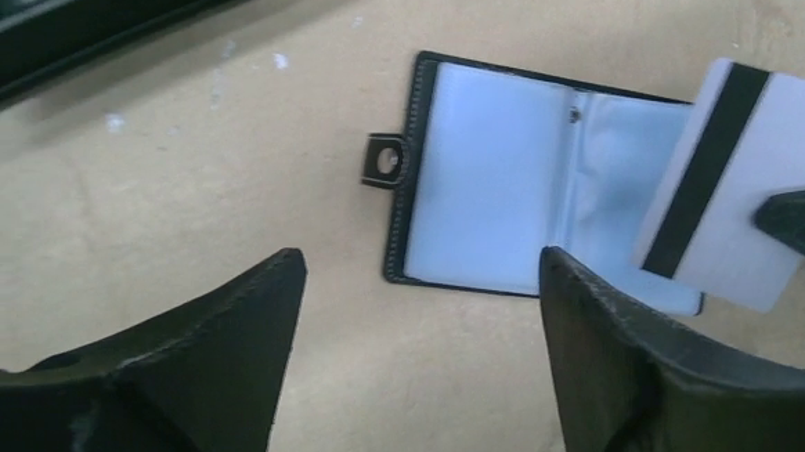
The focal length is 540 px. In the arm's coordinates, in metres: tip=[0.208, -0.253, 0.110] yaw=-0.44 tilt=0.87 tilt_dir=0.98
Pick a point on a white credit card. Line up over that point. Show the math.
White credit card: at (766, 133)
Going straight down, the gripper lands at: (393, 231)
Offset right in the image ≈ 0.115 m
Offset up in the image ≈ 0.037 m
Image right, in the arm's axes = (cos(yaw), sin(yaw)) = (cos(-0.44), sin(-0.44)) = (0.905, -0.426)
Image up, in the arm's axes = (-sin(yaw), cos(yaw)) = (0.426, 0.905)
Move = offset right * image right + offset up * image up = 0.115 * (0.905, -0.426) + 0.037 * (0.426, 0.905) = (0.120, -0.016) m
Goal = tip + move = (0.208, -0.253) + (0.120, -0.016) = (0.328, -0.269) m
Distance to move = sqrt(0.120^2 + (-0.016)^2) = 0.121 m
Lined up to begin with (within 0.02 m)? 0.121 >= 0.02, so no
